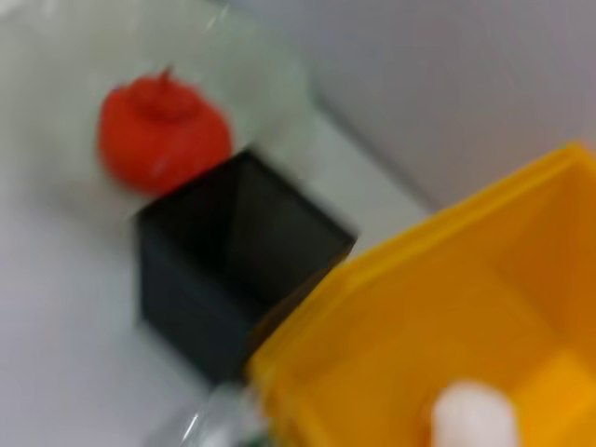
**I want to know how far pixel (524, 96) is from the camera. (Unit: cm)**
34.2 cm.

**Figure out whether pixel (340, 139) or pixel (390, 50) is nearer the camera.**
Pixel (390, 50).

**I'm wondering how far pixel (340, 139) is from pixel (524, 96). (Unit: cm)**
15.4 cm.

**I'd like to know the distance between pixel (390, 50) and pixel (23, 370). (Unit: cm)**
30.2 cm.

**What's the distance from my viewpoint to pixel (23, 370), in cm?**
29.4 cm.

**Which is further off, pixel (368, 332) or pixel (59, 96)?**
Pixel (59, 96).

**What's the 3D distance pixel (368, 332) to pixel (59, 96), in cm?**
26.4 cm.

